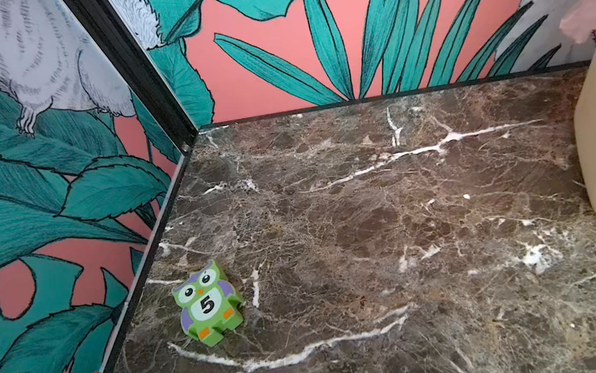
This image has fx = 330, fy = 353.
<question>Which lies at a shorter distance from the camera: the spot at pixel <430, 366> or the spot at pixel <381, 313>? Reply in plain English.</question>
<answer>In the depth comparison of the spot at pixel <430, 366> and the spot at pixel <381, 313>, the closer one is the spot at pixel <430, 366>.</answer>
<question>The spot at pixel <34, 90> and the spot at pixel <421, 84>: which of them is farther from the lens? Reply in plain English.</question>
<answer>Between the spot at pixel <34, 90> and the spot at pixel <421, 84>, the one lying at greater depth is the spot at pixel <421, 84>.</answer>
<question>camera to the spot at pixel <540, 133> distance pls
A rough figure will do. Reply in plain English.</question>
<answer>The spot at pixel <540, 133> has a depth from the camera of 34 centimetres.</answer>
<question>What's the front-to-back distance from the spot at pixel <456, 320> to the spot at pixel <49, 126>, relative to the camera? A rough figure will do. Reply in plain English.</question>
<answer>From the viewpoint, the spot at pixel <49, 126> is farther than the spot at pixel <456, 320> by approximately 14 centimetres.</answer>
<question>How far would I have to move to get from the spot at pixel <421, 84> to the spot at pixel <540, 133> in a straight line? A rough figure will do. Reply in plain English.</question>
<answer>A string stretched from the spot at pixel <421, 84> to the spot at pixel <540, 133> would measure 18 centimetres.</answer>
